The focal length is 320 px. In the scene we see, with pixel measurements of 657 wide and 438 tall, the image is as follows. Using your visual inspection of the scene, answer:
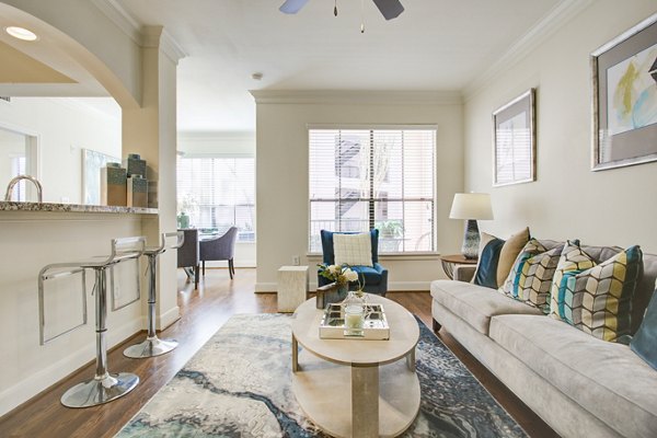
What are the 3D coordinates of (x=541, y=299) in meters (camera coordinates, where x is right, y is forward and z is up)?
(1.38, 2.05, -0.52)

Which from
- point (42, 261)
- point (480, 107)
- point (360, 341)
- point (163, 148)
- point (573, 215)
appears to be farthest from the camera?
point (480, 107)

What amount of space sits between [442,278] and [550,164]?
2.13 meters

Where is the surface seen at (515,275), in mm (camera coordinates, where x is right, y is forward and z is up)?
(1335, 2266, -403)

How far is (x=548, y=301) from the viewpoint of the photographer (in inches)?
79.8

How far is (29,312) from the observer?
1842 mm

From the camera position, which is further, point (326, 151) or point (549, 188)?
point (326, 151)

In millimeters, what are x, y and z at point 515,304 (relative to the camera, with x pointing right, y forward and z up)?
(1239, 2104, -571)

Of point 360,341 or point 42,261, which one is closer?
point 360,341

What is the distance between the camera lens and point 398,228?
4.48 metres

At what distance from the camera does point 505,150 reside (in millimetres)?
3381

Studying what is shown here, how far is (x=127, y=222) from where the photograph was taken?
8.94 feet

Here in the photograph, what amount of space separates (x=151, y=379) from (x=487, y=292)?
7.94ft

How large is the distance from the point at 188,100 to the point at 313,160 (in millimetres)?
2059

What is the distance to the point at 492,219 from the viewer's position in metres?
3.38

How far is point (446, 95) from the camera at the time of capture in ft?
14.2

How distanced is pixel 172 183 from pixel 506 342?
307 centimetres

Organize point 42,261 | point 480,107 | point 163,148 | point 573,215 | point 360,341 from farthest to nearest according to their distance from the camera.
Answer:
point 480,107 → point 163,148 → point 573,215 → point 42,261 → point 360,341

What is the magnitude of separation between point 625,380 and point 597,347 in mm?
290

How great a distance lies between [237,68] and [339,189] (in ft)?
6.46

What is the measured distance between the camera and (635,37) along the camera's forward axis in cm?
193

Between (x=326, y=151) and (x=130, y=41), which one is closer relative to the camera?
(x=130, y=41)

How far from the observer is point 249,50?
3217 millimetres
